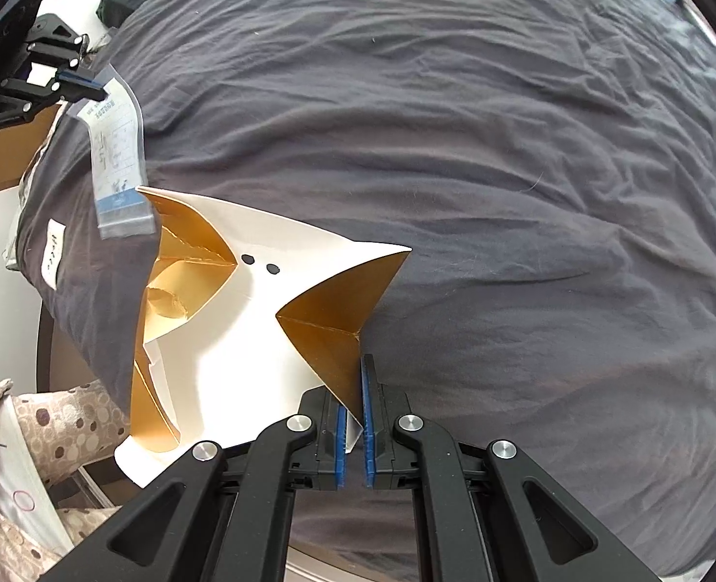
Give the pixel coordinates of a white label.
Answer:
[53, 255]

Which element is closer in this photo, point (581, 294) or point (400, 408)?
point (400, 408)

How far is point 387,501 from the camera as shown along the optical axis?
0.473 ft

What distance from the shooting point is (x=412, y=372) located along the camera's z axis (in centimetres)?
15.0

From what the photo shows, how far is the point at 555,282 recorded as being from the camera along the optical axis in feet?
0.437

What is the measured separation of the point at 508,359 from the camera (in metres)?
0.135

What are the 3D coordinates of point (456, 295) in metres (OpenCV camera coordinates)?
(0.049, 0.002, 0.143)

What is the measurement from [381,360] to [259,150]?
146mm

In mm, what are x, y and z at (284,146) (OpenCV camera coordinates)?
(-44, -88, 165)

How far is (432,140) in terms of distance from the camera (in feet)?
0.498

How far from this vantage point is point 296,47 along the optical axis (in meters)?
0.177

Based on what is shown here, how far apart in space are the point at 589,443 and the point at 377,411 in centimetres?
13.6

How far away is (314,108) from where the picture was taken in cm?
16.3

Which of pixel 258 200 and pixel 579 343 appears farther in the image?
pixel 258 200

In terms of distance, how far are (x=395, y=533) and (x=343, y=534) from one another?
0.037m

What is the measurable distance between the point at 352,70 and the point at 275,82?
56mm

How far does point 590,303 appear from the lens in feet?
0.421

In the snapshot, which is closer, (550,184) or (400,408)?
(400,408)
